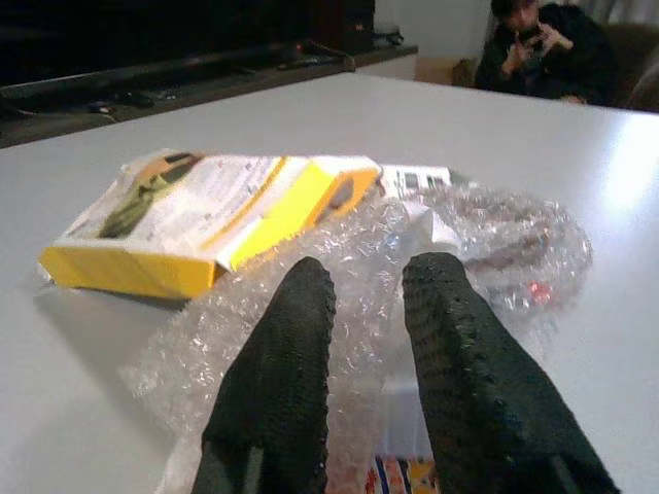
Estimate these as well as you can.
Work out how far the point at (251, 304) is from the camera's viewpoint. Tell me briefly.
Roughly 12.8 cm from the viewpoint.
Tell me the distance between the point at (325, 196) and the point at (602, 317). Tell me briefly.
About 16.9 cm.
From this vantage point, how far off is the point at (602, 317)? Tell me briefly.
It's 23.1 cm away.
